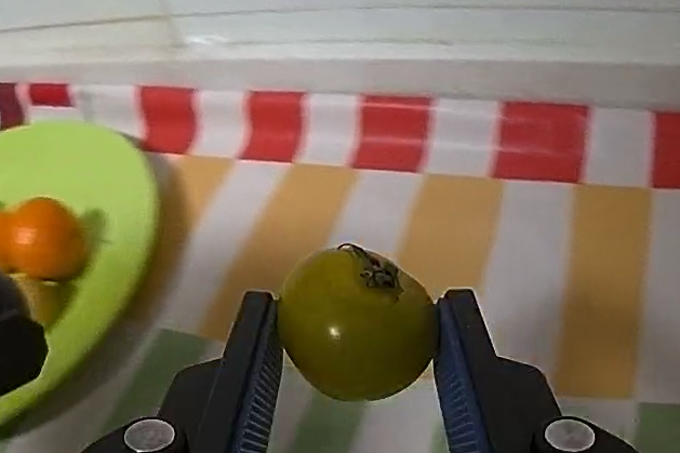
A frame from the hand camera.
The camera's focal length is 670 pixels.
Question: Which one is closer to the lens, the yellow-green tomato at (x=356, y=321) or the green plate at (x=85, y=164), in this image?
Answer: the yellow-green tomato

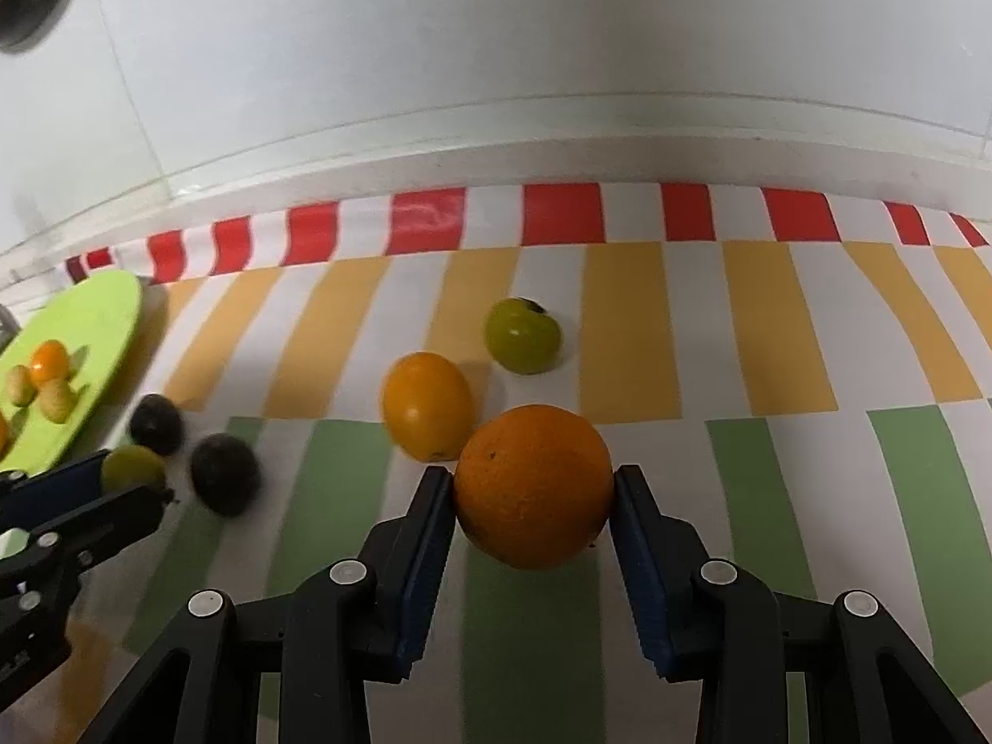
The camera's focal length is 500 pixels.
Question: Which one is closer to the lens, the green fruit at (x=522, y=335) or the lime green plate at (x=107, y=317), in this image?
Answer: the green fruit

